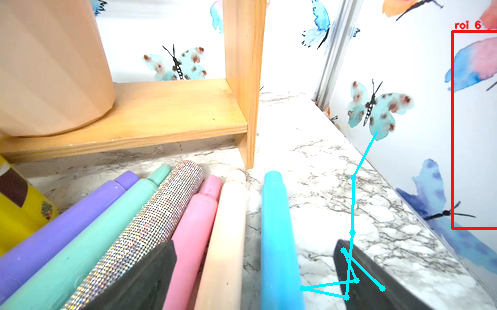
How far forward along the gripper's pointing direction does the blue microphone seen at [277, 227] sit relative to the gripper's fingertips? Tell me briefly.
Approx. 2.4 inches.
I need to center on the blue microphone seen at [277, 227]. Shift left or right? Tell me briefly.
Right.
